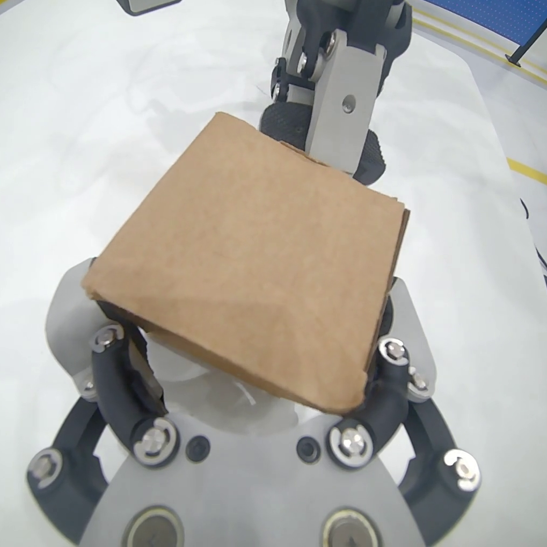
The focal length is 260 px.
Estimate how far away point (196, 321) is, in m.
0.068
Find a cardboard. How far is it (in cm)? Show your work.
Location: (256, 260)
Edges: (143, 201), (378, 322)
Size in pixels = √((378 − 143)² + (322 − 201)²) = 264 px
True size ≈ 8.5 cm
Depth = focal length × true size ÷ size in pixels = 260 × 8.5 ÷ 264 = 8.4 cm
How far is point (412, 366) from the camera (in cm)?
8.1
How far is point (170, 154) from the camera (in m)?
0.191
